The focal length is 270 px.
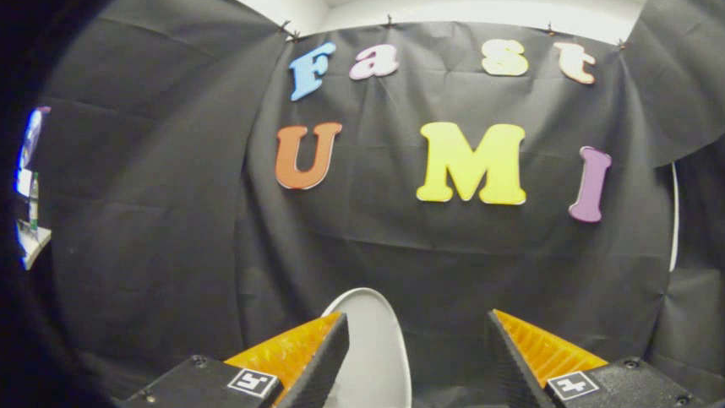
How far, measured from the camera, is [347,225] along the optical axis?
109.4cm

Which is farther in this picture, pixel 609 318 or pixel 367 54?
pixel 367 54

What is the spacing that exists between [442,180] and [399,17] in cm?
110.6

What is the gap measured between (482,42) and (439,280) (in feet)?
3.962

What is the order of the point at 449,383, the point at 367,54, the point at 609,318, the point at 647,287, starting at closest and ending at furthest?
the point at 647,287 → the point at 609,318 → the point at 449,383 → the point at 367,54

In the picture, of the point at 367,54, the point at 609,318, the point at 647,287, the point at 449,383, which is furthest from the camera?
the point at 367,54

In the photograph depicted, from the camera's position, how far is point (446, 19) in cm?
103.6

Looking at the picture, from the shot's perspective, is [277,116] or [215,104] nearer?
[215,104]

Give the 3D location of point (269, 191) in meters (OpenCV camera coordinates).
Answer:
(-0.438, -0.067, 1.213)

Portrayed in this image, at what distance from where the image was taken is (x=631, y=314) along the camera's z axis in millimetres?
552

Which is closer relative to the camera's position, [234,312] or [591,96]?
[591,96]

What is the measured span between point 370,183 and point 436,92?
507 millimetres

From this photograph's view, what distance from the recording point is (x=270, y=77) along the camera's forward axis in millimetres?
1277

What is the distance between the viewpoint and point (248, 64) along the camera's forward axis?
1124mm

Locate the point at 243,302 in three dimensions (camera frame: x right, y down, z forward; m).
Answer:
(-0.646, 0.563, 1.226)

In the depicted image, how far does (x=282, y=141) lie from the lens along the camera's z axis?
4.033 feet

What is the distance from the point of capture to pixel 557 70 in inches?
30.89

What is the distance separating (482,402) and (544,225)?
1.013m

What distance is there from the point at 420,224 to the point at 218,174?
3.050ft

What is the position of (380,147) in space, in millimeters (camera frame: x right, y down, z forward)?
(66, -259, 1068)

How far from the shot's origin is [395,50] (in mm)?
1096

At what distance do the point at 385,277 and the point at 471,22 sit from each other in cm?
143.8

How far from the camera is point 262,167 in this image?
1.225 metres
